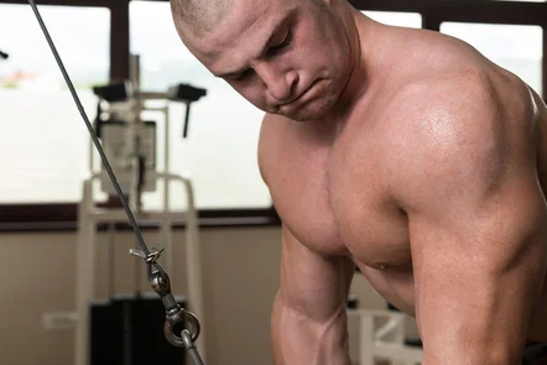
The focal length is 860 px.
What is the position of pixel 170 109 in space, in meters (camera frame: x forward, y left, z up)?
(4.37, 0.53, 0.37)

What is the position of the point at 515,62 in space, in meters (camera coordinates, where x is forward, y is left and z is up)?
(4.83, -1.37, 0.68)

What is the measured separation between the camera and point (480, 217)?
0.71 m

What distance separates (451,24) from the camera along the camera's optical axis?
467 cm

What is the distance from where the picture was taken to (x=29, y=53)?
4.15m

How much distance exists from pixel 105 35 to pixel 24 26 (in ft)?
1.27

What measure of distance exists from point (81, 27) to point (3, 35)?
37cm

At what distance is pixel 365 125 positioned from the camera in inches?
32.0

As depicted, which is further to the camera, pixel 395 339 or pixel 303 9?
pixel 395 339

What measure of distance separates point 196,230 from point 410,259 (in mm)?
2941

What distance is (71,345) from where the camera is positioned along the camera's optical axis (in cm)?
420

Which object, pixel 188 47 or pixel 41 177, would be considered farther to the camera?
pixel 41 177

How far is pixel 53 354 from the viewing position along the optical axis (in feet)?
13.7

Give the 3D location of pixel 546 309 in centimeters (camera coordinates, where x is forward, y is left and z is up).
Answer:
(96, -30, -14)

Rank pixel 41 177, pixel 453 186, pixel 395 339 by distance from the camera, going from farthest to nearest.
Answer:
pixel 41 177 → pixel 395 339 → pixel 453 186

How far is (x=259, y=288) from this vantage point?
14.4 ft

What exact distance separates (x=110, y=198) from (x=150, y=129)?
736 mm

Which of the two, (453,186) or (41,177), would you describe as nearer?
(453,186)

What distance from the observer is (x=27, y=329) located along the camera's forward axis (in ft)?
13.6

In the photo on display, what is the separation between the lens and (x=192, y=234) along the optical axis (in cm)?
372

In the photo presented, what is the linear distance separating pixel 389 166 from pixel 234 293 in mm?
3655

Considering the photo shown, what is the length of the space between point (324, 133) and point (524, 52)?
4.24 metres

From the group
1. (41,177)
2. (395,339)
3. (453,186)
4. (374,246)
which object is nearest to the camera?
(453,186)
